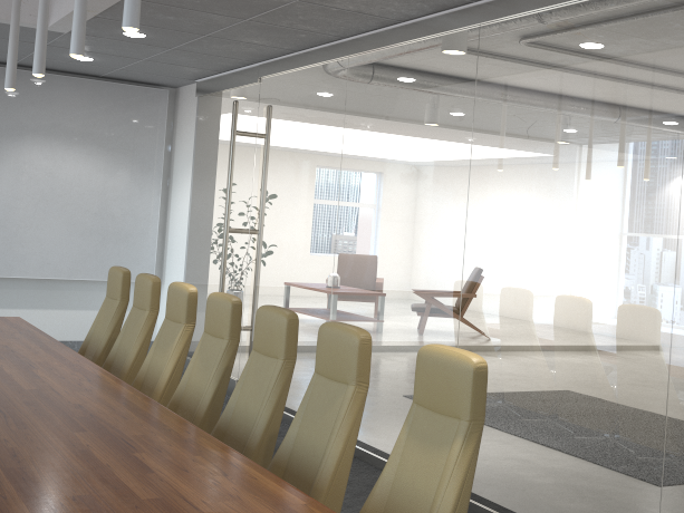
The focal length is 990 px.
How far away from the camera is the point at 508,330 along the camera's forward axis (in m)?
6.40

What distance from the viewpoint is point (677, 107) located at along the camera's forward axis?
514cm

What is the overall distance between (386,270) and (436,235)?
0.76 metres

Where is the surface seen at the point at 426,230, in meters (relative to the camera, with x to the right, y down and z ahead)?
(0.63, -0.20, 7.34)

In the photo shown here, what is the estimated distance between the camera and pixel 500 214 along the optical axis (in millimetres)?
6526

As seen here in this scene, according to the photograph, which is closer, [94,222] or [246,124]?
[246,124]

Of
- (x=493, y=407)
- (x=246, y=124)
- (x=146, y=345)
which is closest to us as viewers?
(x=493, y=407)

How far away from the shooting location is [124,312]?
8.07 metres

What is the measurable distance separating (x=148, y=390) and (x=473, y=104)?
294 centimetres

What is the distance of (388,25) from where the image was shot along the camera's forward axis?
7.88 metres

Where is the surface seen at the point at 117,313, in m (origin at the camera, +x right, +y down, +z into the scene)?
(-1.76, 0.45, 8.05)

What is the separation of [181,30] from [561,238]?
4480 mm

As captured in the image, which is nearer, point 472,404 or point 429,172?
point 472,404

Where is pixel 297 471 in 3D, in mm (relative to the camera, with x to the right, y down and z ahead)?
(-202, 991, 4665)

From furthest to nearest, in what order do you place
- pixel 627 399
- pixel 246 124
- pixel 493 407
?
pixel 246 124 > pixel 493 407 > pixel 627 399

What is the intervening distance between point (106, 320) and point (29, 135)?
189 inches

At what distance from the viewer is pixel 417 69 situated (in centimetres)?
757

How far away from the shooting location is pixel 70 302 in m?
12.7

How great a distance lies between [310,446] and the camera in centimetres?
464

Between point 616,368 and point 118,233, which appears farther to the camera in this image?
point 118,233

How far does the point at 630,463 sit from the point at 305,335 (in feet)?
13.9

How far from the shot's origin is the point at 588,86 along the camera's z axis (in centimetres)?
579

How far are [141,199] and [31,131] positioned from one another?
5.03 ft
